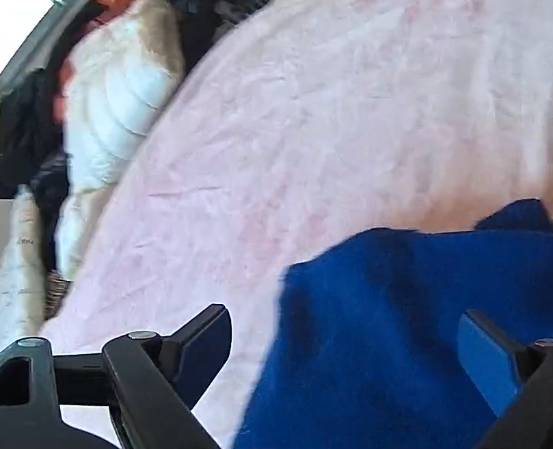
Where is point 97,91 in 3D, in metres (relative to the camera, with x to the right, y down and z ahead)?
(-0.317, -0.225, 0.827)

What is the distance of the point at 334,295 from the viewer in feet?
0.776

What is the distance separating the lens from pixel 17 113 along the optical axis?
1102 mm

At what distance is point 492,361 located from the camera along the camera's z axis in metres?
0.097

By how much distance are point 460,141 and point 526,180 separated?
57mm

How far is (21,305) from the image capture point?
93.3cm

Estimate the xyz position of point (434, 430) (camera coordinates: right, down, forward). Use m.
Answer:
(0.054, 0.075, 0.165)

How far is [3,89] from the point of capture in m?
1.949

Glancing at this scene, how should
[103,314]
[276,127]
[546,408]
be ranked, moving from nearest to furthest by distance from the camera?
[546,408]
[276,127]
[103,314]

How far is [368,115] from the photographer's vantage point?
34.5cm

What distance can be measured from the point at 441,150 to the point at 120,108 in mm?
643

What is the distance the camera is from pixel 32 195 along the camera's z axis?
1.109m

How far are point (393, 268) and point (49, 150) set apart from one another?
1032mm

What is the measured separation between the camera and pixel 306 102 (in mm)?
431

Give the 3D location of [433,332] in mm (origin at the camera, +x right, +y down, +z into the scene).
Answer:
(60, 43, 188)

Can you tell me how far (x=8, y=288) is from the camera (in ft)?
3.755

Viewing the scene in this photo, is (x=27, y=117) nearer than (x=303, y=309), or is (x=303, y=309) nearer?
(x=303, y=309)

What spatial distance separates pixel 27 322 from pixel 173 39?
0.597 m

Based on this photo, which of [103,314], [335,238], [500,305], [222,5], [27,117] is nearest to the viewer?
[500,305]

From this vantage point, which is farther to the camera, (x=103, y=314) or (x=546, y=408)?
(x=103, y=314)

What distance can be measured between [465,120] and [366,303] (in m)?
0.125

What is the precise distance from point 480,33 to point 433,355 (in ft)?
0.713

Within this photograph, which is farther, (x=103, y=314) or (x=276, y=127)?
(x=103, y=314)
